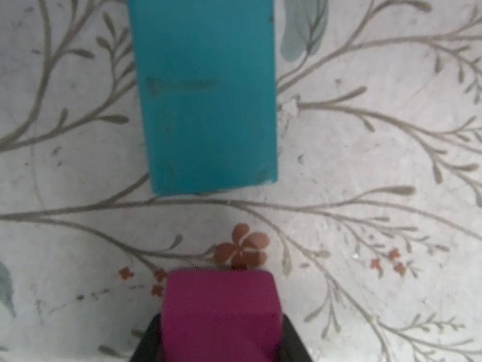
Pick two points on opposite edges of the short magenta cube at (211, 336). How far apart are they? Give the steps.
True size ≈ 2.9 cm
Endpoints: (162, 336), (281, 338)
Size in the image = √((281 - 162)² + (338 - 336)²) = 119 px
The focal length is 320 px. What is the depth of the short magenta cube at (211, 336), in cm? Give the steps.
Depth = focal length × true size / size in the image = 320 × 2.9 / 119 = 7.8 cm
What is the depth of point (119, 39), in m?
0.074
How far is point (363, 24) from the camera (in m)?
0.079
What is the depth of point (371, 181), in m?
0.090
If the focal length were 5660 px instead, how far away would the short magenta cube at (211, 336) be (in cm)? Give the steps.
Depth = focal length × true size / size in the image = 5660 × 2.9 / 119 = 137.9 cm
